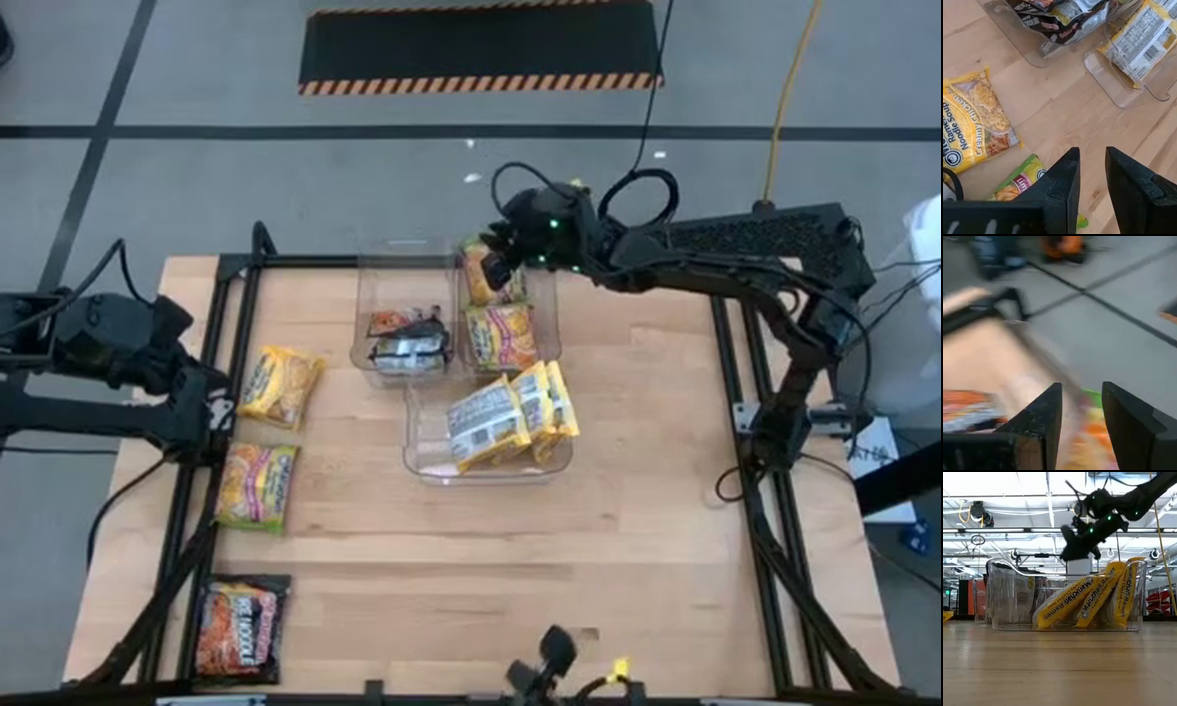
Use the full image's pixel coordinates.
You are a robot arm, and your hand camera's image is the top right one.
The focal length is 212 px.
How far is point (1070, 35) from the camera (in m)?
0.306
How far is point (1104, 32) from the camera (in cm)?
46.4
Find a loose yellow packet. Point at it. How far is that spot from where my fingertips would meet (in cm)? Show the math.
Where the fingertips would meet: at (1095, 156), depth ≈ 11.0 cm
Loose yellow packet: at (964, 121), depth ≈ 28.6 cm
Forward = object depth − fingertip depth = 28.6 − 11.0 = 17.6 cm
Right of the fingertips ≈ -16.2 cm
Down from the fingertips ≈ -1.5 cm
Total distance = √(forward² + right² + down²) = √(17.6² + (-16.2)² + (-1.5)²) = 24.0 cm
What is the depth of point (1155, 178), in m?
0.068
